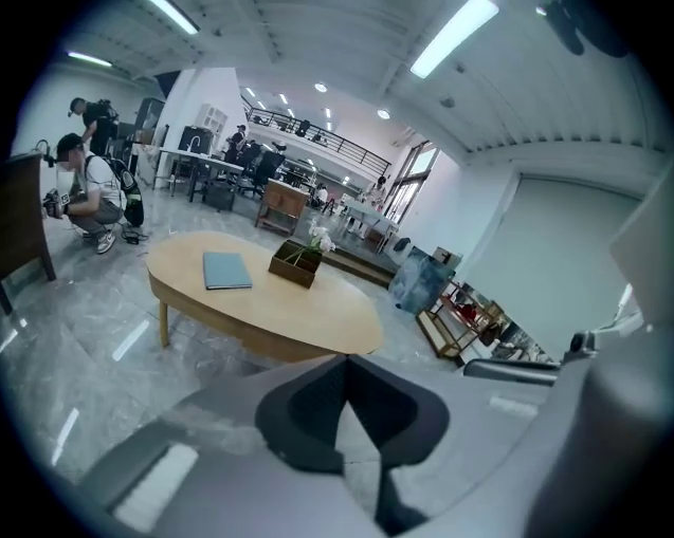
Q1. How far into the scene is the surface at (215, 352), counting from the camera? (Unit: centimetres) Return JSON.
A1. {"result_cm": 60.8}

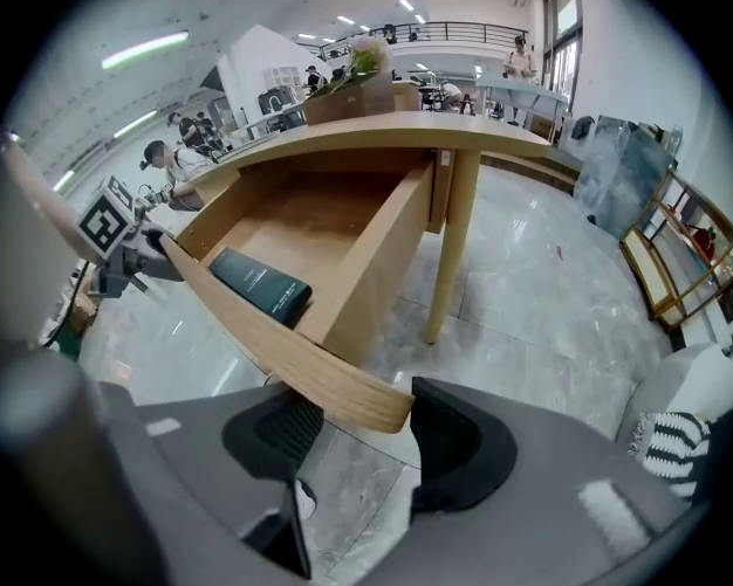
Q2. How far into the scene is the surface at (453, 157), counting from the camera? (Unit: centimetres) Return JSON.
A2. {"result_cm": 14.2}

